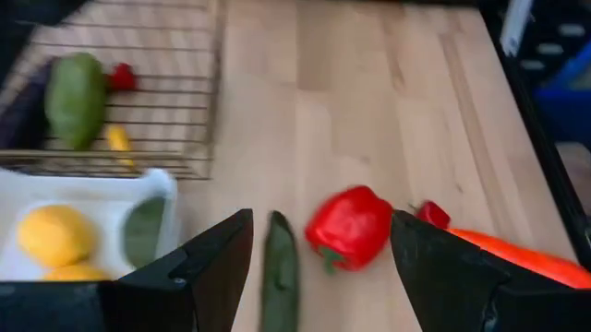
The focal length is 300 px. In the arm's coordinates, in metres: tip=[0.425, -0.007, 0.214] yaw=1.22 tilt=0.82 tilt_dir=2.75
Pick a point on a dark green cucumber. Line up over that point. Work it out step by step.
Dark green cucumber: at (280, 271)
Spot straight below the gripper: (299, 281)
Offset right in the image ≈ -0.018 m
Offset up in the image ≈ 0.008 m
Image right, in the arm's axes = (cos(yaw), sin(yaw)) = (cos(1.22), sin(1.22)) = (0.344, 0.939)
Image up, in the arm's axes = (-sin(yaw), cos(yaw)) = (-0.939, 0.344)
Move = offset right × image right + offset up × image up = -0.018 × (0.344, 0.939) + 0.008 × (-0.939, 0.344) = (-0.014, -0.014) m
Goal = tip + move = (0.425, -0.007) + (-0.014, -0.014) = (0.411, -0.021) m
Distance to move = √((-0.014)² + (-0.014)²) = 0.01980 m
Lined up already (within 0.02 m)? 0.01980 < 0.02, so yes
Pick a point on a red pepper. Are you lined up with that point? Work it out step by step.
Red pepper: at (351, 224)
Spot straight below the gripper: (299, 281)
Offset right in the image ≈ 0.046 m
Offset up in the image ≈ 0.046 m
Image right, in the arm's axes = (cos(yaw), sin(yaw)) = (cos(1.22), sin(1.22)) = (0.344, 0.939)
Image up, in the arm's axes = (-sin(yaw), cos(yaw)) = (-0.939, 0.344)
Move = offset right × image right + offset up × image up = 0.046 × (0.344, 0.939) + 0.046 × (-0.939, 0.344) = (-0.027, 0.059) m
Goal = tip + move = (0.425, -0.007) + (-0.027, 0.059) = (0.398, 0.052) m
Distance to move = √((-0.027)² + 0.059²) = 0.065 m
Lined up (within 0.02 m)? 0.065 ≥ 0.02, so no
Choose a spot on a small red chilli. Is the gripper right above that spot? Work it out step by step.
Small red chilli: at (432, 214)
Spot straight below the gripper: (299, 281)
Offset right in the image ≈ 0.148 m
Offset up in the image ≈ 0.072 m
Image right, in the arm's axes = (cos(yaw), sin(yaw)) = (cos(1.22), sin(1.22)) = (0.344, 0.939)
Image up, in the arm's axes = (-sin(yaw), cos(yaw)) = (-0.939, 0.344)
Move = offset right × image right + offset up × image up = 0.148 × (0.344, 0.939) + 0.072 × (-0.939, 0.344) = (-0.017, 0.164) m
Goal = tip + move = (0.425, -0.007) + (-0.017, 0.164) = (0.408, 0.157) m
Distance to move = √((-0.017)² + 0.164²) = 0.165 m
Lined up (within 0.02 m)? 0.165 ≥ 0.02, so no
